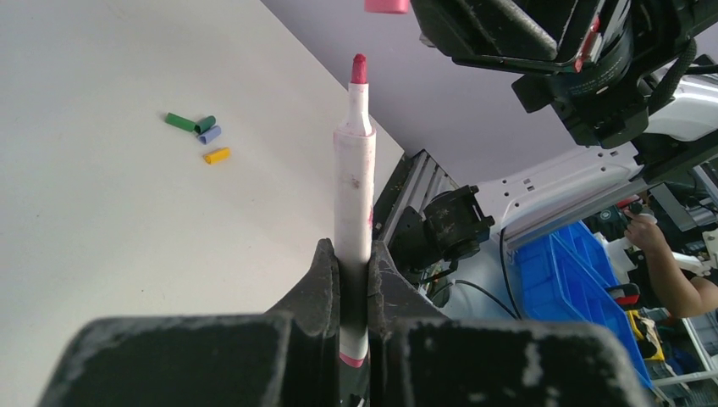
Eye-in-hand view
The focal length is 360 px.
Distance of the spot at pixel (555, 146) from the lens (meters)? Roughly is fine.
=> about 0.72 meters
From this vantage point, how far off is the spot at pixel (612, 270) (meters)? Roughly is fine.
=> about 1.03 meters
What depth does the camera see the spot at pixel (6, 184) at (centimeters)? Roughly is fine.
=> about 29 centimeters
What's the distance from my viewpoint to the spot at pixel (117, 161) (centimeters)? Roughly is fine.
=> about 35 centimeters
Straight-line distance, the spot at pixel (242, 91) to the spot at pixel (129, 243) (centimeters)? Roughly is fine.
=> about 28 centimeters
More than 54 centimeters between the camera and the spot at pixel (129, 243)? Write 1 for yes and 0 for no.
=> 0
